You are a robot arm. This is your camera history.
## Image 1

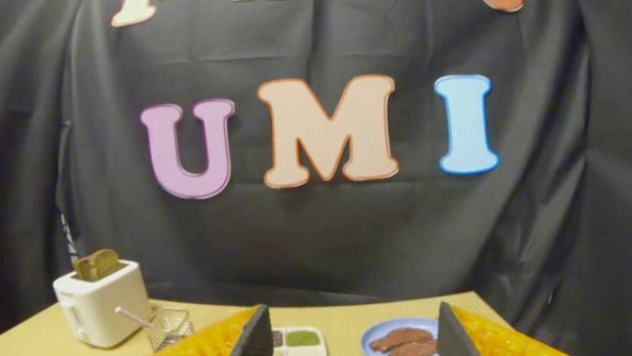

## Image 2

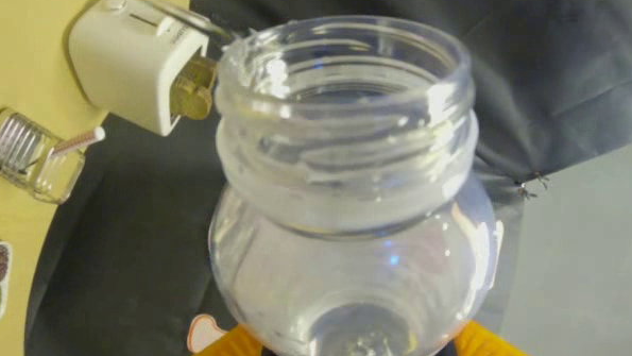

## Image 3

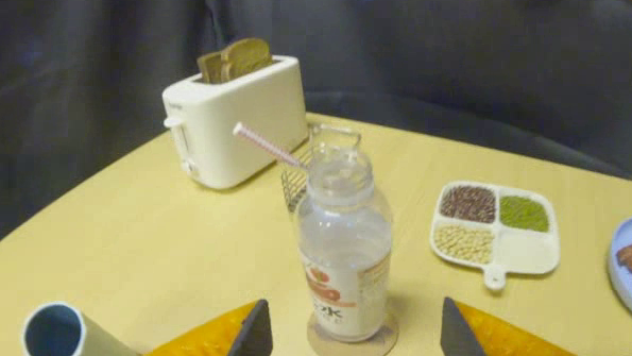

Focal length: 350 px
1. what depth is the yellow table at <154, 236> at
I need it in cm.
The depth is 45 cm.
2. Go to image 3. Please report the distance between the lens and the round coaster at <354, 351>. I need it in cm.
Roughly 28 cm from the viewpoint.
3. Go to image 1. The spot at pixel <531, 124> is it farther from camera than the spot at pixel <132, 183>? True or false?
false
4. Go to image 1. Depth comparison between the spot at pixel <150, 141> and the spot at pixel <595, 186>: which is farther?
The spot at pixel <150, 141> is farther.
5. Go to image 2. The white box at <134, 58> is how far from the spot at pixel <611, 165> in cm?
My estimate is 168 cm.
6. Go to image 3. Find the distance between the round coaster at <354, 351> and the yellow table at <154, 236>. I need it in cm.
My estimate is 32 cm.
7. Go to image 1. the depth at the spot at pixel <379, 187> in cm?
The depth is 87 cm.
